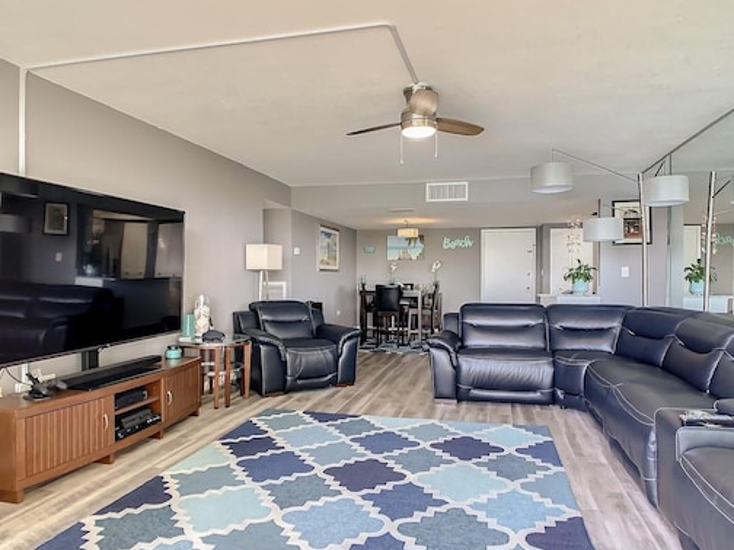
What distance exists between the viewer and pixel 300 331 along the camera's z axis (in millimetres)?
5379

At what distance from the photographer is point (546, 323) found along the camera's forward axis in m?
4.83

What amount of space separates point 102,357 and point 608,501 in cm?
337

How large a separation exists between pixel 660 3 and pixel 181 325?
12.7ft

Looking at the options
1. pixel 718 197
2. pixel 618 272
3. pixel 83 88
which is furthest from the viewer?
pixel 618 272

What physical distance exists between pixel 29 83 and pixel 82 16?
950mm

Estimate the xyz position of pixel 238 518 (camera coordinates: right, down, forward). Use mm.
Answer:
(-602, 1141, 2293)

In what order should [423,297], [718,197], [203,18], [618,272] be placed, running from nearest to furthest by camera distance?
[203,18] < [718,197] < [618,272] < [423,297]

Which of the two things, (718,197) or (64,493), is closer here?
(64,493)

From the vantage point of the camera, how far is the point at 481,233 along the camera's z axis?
9.91 meters

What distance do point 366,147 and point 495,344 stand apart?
7.62ft

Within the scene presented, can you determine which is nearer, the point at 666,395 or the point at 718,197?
the point at 666,395

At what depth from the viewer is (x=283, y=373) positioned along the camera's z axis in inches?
185

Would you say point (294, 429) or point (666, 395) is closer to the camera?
point (666, 395)

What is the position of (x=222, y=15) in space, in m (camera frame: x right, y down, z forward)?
(-0.69, -1.24, 2.32)

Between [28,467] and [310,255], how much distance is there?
5.50 metres

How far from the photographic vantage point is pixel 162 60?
2828 mm

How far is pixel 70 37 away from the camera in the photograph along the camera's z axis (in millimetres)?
2553

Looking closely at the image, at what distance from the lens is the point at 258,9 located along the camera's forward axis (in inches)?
89.0

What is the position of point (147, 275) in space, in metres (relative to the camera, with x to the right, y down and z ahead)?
(-1.60, 0.01, 3.58)

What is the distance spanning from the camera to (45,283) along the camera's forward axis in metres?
2.76

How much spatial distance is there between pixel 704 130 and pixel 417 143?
2438 millimetres

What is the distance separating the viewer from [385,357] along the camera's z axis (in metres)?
7.11
